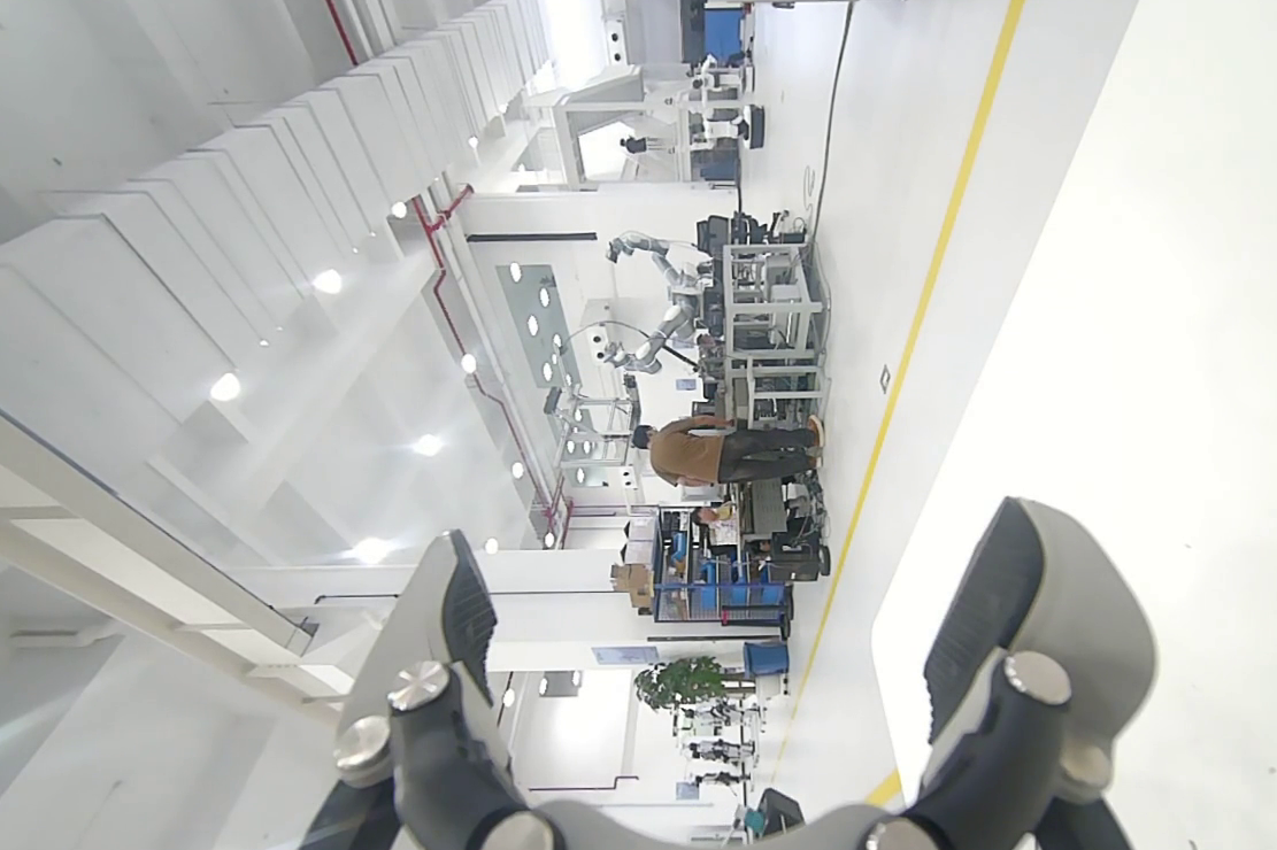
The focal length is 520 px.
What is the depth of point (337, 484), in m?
4.726
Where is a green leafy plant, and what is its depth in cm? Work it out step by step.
Location: (684, 681)
Opposite edges: (637, 692), (723, 674)
Size in the image = sqrt((723 - 637)^2 + (692 - 674)^2) = 88 px
Actual size ≈ 106.6 cm
Distance from the camera = focal length * actual size / size in the image = 520 * 106.6 / 88 = 629.9 cm
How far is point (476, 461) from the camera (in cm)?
654.2
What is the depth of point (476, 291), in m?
6.262
